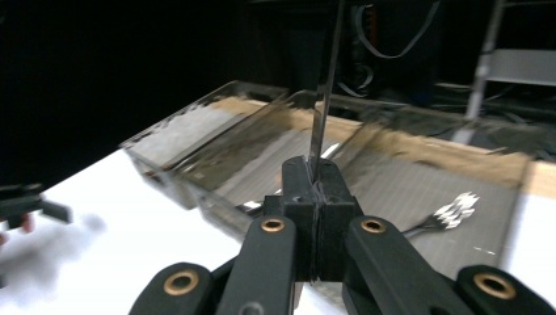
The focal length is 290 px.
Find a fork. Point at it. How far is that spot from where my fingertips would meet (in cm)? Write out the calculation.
Where the fingertips would meet: at (300, 174), depth ≈ 11.2 cm
Fork: at (451, 211), depth ≈ 32.9 cm
Ahead = object depth - fingertip depth = 32.9 - 11.2 = 21.7 cm
Right of the fingertips ≈ 19.3 cm
Down from the fingertips ≈ 5.7 cm
Straight-line distance = sqrt(ahead^2 + right^2 + down^2) = sqrt(21.7^2 + 19.3^2 + 5.7^2) = 29.6 cm
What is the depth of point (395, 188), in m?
0.376
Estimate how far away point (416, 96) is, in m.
1.510
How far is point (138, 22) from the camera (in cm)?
102.7
